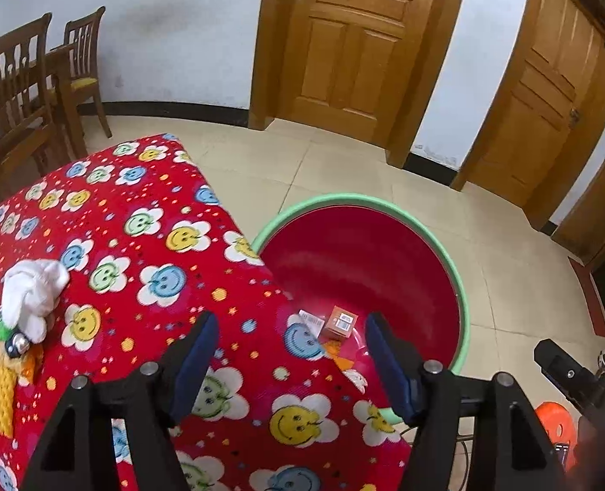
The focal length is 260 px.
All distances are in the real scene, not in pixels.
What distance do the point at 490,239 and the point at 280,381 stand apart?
152.7 cm

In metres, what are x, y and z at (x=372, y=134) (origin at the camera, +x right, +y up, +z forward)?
(0.462, 0.730, 1.597)

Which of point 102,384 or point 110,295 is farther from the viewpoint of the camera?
point 110,295

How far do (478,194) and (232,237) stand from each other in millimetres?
1877

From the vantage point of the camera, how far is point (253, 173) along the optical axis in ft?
4.025

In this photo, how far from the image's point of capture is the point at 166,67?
126.6 centimetres

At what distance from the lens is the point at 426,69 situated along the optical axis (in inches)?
40.58

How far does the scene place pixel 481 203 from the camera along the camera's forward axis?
57.32 inches

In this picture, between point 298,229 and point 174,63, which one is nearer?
point 298,229

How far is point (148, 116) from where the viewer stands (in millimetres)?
1536

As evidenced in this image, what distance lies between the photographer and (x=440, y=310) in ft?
0.912

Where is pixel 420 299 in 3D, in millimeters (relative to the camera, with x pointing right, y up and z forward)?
(156, -71, 319)

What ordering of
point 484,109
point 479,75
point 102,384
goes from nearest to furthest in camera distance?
1. point 102,384
2. point 479,75
3. point 484,109

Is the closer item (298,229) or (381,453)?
(381,453)

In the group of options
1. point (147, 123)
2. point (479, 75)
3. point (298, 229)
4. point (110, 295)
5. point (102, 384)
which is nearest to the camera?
point (102, 384)

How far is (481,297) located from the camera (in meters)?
0.942

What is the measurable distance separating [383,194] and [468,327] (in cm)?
114.6

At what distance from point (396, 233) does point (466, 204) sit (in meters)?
1.427

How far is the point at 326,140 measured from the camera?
1.558 m

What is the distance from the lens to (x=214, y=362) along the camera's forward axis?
14.2 cm

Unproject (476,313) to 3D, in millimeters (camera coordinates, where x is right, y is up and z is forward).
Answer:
(713, -275, 885)

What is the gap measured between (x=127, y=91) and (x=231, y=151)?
1.124m

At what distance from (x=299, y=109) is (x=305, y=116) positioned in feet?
0.217
